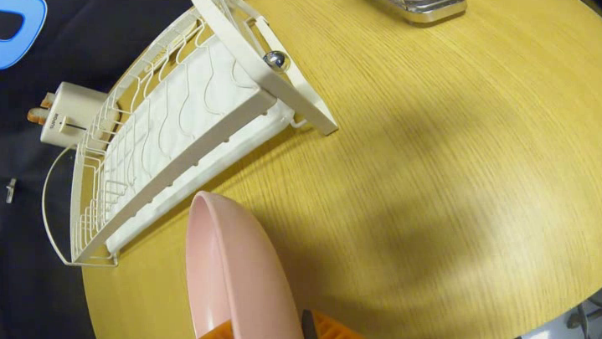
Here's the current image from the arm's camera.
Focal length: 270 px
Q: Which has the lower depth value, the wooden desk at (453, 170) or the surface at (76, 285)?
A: The wooden desk at (453, 170)
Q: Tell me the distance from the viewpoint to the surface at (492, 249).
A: 13.0 centimetres
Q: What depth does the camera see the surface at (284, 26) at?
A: 30.2 centimetres
